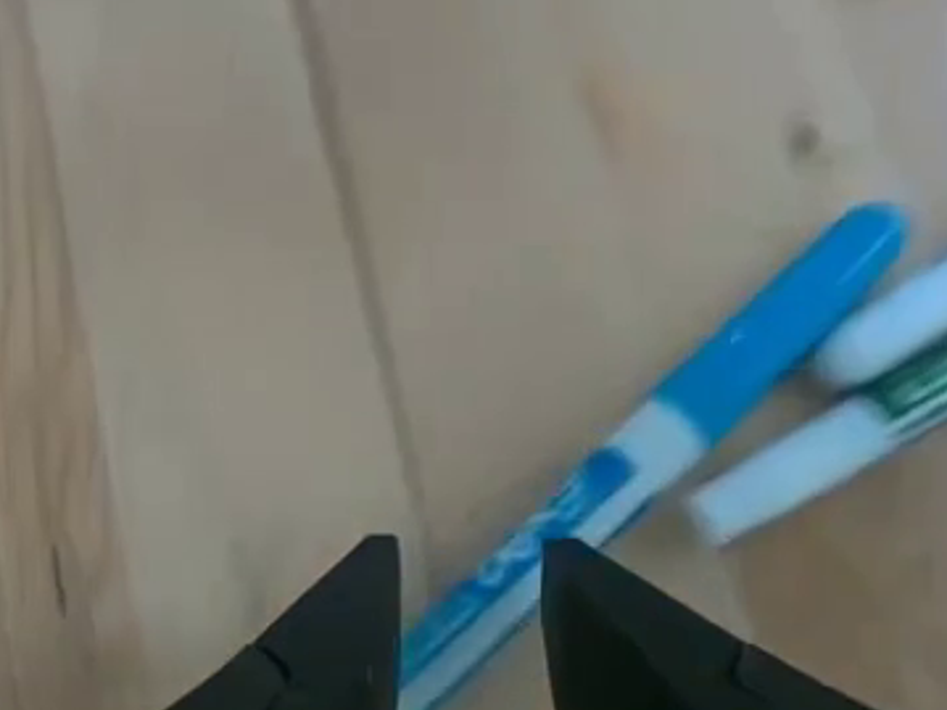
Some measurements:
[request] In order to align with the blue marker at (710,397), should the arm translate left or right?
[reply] right
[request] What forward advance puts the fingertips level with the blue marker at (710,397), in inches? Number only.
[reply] 1.0
